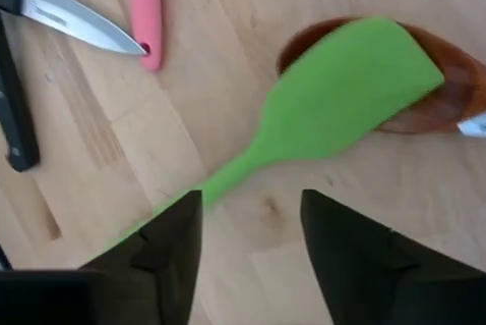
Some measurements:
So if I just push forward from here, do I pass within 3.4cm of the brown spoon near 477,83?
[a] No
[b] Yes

a

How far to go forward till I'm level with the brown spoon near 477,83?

1.2cm

